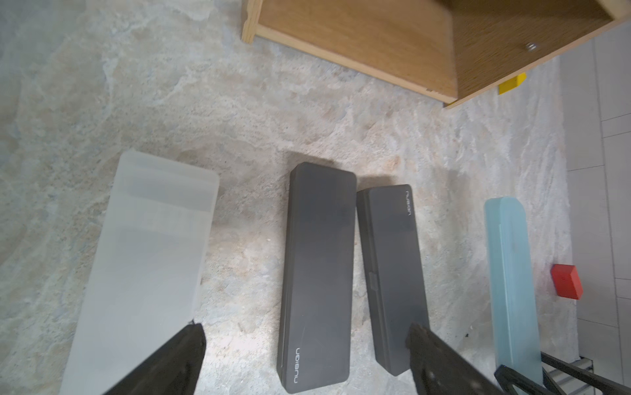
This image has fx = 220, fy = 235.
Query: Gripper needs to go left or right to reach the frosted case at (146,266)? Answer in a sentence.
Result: To center on the frosted case at (146,266), the arm must translate left.
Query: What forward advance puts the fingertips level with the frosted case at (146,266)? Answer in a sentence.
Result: The forward distance from the fingertips along the gripper's axis to the frosted case at (146,266) is 5.8cm.
